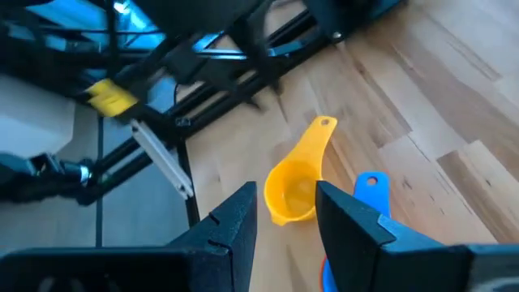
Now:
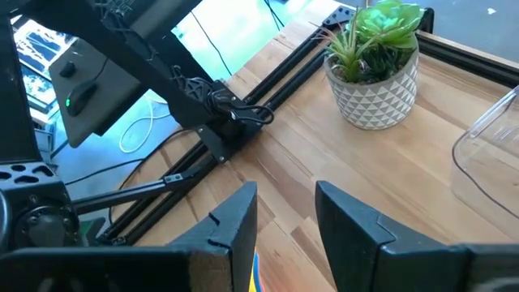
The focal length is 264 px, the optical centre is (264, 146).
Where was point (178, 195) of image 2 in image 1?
[263, 80]
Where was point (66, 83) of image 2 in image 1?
out of view
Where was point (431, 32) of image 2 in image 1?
out of view
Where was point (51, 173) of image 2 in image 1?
moved
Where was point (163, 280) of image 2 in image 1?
on the gripper
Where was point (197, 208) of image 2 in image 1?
[286, 104]
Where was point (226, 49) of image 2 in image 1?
out of view
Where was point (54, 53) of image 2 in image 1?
out of view
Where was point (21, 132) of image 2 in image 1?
moved
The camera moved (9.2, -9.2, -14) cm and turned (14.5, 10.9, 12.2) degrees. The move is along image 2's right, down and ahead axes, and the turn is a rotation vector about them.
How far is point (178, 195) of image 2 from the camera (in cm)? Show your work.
Same point in image 1: (263, 80)
Lens distortion: small
Without the rotation = (263, 80) rotated by (-14.5, -10.9, -12.2) degrees = (206, 154)
Shift in y = 154 - 195 = -41 px
Pixels from centre = 154 - 146 = 8 px
Depth = (focal length * move down - pixels from centre * move ahead) / shift = (264 * (-9.2) - 8 * (-14)) / (-41) = (-2428.8 - (-112)) / (-41) = -2316.8 / (-41) = 56.5 cm
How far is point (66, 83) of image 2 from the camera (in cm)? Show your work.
Same point in image 1: out of view, so can't triangulate
Depth ~ 92.6 cm
